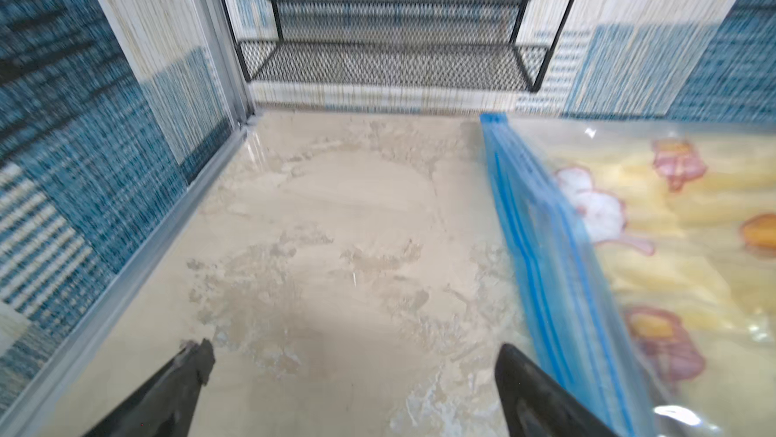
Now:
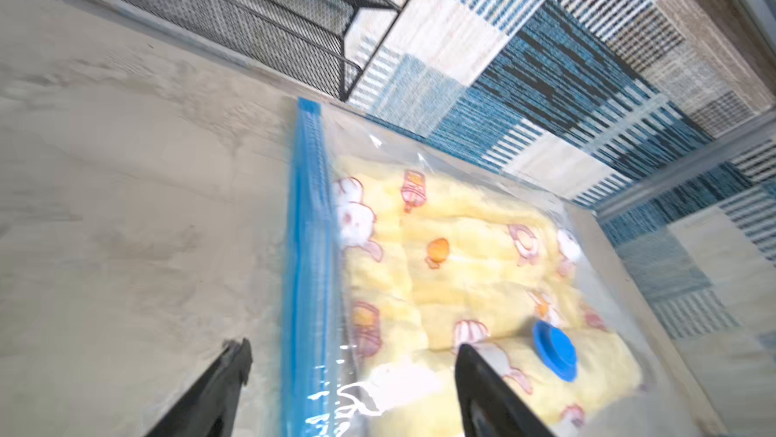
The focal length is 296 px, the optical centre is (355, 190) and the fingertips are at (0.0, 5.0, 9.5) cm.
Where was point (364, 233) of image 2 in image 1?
[612, 224]
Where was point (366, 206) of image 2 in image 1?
[604, 193]
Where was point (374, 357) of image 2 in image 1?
[696, 380]
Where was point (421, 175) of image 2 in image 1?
[682, 142]
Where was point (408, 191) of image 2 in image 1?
[667, 164]
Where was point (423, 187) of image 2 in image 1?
[693, 155]
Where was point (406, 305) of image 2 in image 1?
[728, 313]
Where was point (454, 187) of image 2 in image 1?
[760, 144]
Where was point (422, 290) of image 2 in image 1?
[754, 292]
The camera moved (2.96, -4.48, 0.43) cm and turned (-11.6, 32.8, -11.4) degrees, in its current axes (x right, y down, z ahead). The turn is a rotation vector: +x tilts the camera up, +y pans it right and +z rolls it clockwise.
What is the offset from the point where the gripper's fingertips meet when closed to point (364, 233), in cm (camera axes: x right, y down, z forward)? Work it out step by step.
In image 1: (612, 224)
Lens distortion: small
Without the rotation = (612, 224) rotated by (11.6, -32.8, 11.4) degrees = (394, 185)
Shift in y = 185 − 233 = -48 px
Pixels from centre = 185 − 190 = -5 px
Depth = (focal length × move down − pixels from centre × move ahead) / shift = (296 × (-4.48) − (-5) × 0.43) / (-48) = (-1326.08 − (-2.15)) / (-48) = -1323.93 / (-48) = 27.6 cm
Right of the camera ≈ 0.8 cm
Down from the camera ≈ 3.8 cm
From the fingertips = (right, down, depth) − fingertips = (0.8, 3.8, 27.6) − (0.0, 5.0, 9.5) = (0.8, -1.2, 18.1) cm
Between the fingers? no
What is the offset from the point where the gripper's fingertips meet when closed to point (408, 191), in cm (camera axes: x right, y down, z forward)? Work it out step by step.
In image 1: (667, 164)
Lens distortion: small
Without the rotation = (667, 164) rotated by (11.6, -32.8, 11.4) degrees = (434, 149)
Shift in y = 149 − 191 = -42 px
Pixels from centre = 149 − 190 = -41 px
Depth = (focal length × move down − pixels from centre × move ahead) / shift = (296 × (-4.48) − (-41) × 0.43) / (-42) = (-1326.08 − (-17.63)) / (-42) = -1308.45 / (-42) = 31.2 cm
Right of the camera = (x − centre x) × depth / focal length = (408 − 355) × 31.2 / 296 = 5.6 cm
Down from the camera = (y − centre y) × depth / focal length = (191 − 190) × 31.2 / 296 = 0.1 cm
From the fingertips = (right, down, depth) − fingertips = (5.6, 0.1, 31.2) − (0.0, 5.0, 9.5) = (5.6, -4.9, 21.7) cm
Between the fingers? no
